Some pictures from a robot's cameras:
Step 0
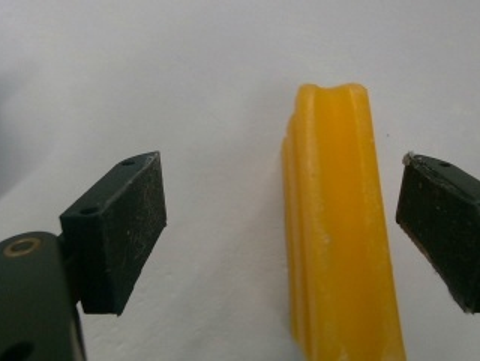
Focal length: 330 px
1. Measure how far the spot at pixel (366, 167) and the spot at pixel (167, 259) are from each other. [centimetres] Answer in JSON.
{"answer_cm": 11.6}
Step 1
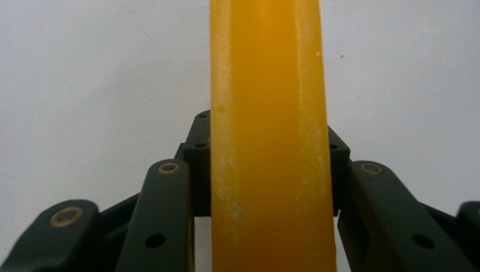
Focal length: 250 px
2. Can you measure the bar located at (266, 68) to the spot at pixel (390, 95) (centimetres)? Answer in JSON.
{"answer_cm": 9.7}
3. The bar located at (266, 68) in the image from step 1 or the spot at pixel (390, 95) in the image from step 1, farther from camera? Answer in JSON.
{"answer": "spot at pixel (390, 95) in the image from step 1"}
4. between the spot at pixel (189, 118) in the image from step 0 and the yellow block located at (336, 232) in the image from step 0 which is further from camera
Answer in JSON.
{"answer": "spot at pixel (189, 118) in the image from step 0"}
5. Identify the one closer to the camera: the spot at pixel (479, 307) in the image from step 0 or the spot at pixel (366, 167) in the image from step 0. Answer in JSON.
{"answer": "spot at pixel (479, 307) in the image from step 0"}
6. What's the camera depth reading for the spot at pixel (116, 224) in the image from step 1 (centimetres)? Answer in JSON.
{"answer_cm": 7.0}
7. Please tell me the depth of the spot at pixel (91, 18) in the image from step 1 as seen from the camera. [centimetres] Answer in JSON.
{"answer_cm": 13.3}
